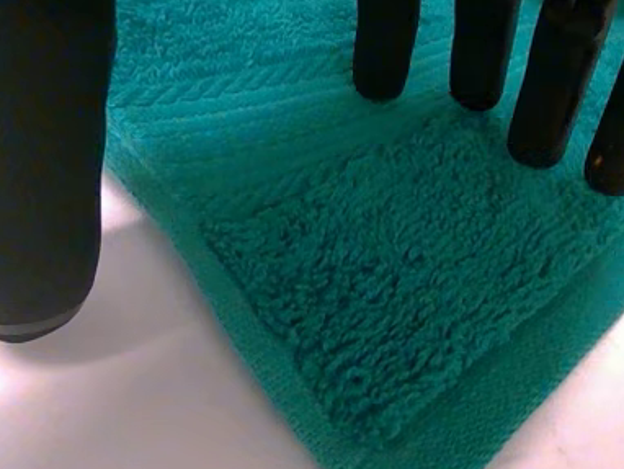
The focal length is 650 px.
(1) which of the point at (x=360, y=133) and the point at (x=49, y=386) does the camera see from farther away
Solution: point at (x=360, y=133)
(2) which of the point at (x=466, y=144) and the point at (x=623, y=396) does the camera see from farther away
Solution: point at (x=466, y=144)
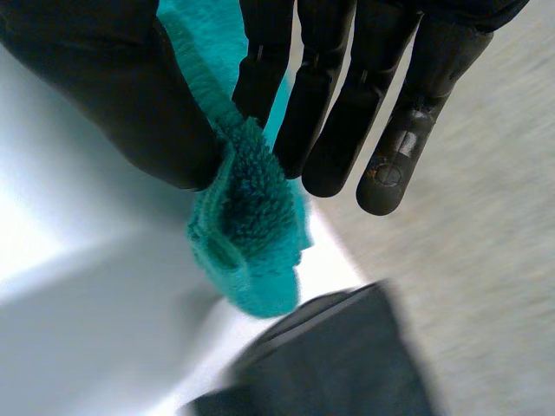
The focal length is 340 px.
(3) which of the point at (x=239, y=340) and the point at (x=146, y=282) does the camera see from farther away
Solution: point at (x=239, y=340)
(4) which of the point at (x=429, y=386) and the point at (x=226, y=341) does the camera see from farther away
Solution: point at (x=429, y=386)
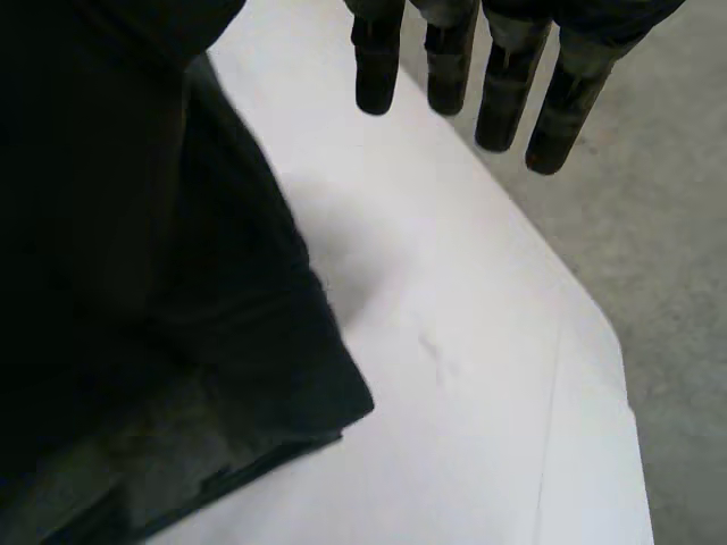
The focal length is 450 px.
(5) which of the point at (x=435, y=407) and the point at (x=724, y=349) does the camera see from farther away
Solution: point at (x=724, y=349)
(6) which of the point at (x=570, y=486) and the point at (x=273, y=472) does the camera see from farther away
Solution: point at (x=570, y=486)
